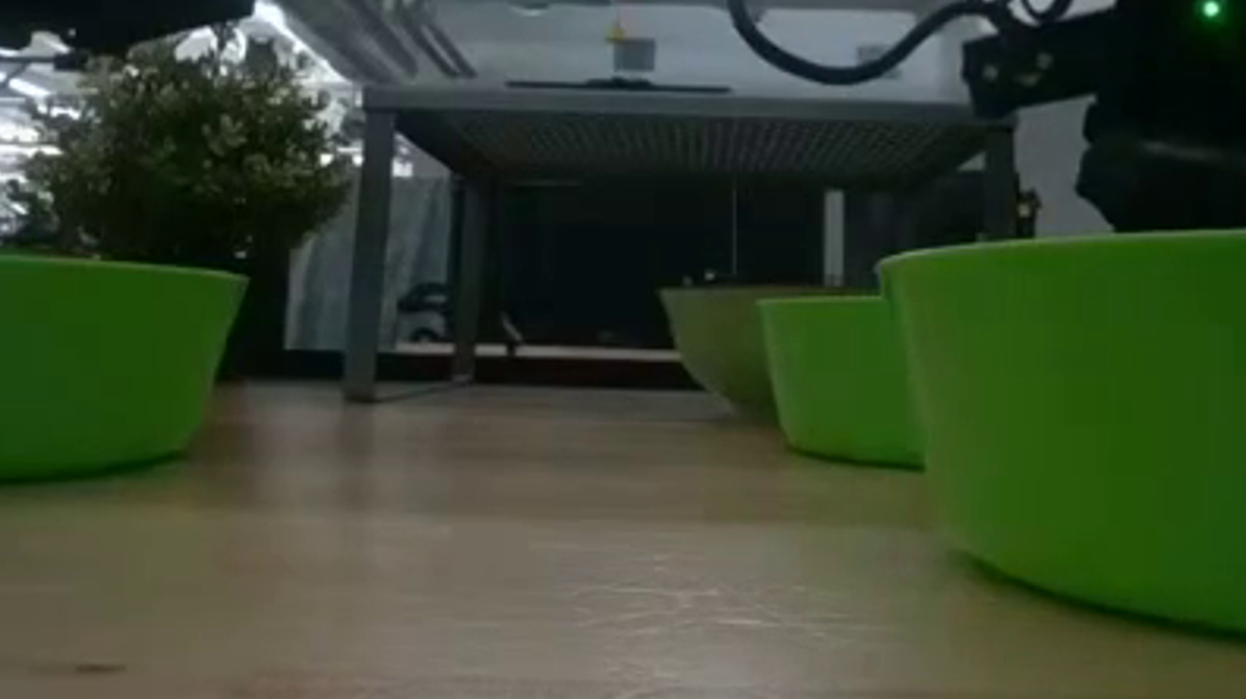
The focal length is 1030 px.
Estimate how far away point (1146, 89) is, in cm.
36.5
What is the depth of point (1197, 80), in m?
0.354
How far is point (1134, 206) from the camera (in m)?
0.311
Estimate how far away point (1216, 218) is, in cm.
30.2
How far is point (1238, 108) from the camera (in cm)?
35.5
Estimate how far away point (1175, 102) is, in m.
0.359
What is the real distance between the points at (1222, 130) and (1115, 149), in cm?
3.5
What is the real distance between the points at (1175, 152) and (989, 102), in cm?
9.7
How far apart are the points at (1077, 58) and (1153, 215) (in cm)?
8.2
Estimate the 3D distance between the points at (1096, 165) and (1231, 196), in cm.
3.8
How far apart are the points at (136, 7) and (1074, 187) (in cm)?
33.9
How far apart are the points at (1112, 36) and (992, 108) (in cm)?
5.0
